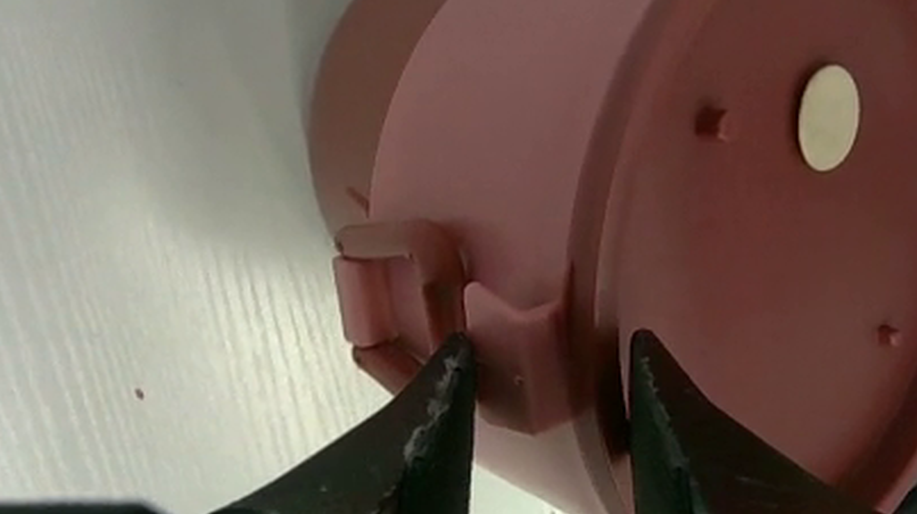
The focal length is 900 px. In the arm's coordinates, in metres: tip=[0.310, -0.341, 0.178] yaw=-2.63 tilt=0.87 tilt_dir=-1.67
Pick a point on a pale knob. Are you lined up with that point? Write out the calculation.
Pale knob: at (831, 119)
Going straight down, the gripper lands at: (547, 352)
Error right in the picture: about 0.076 m
Error up in the picture: about 0.035 m
Picture right, in the arm's axes = (cos(yaw), sin(yaw)) = (cos(-2.63), sin(-2.63)) = (-0.872, -0.490)
Picture up, in the arm's axes = (-sin(yaw), cos(yaw)) = (0.490, -0.872)
Move = error right * picture right + error up * picture up = 0.076 * (-0.872, -0.490) + 0.035 * (0.490, -0.872) = (-0.049, -0.068) m
Goal = tip + move = (0.310, -0.341) + (-0.049, -0.068) = (0.261, -0.409) m
Length of the move = sqrt((-0.049)^2 + (-0.068)^2) = 0.084 m
Lined up (within 0.02 m)? 0.084 >= 0.02, so no
